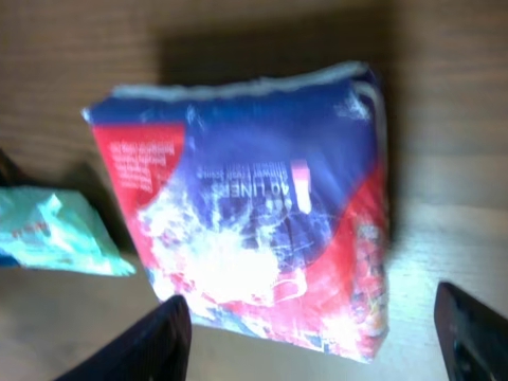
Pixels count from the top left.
- L/R offset from the gripper to the mint-green soft pack: Left: 7 inches
- the mint-green soft pack forward separation from the gripper tips along the approach axis: 5 inches
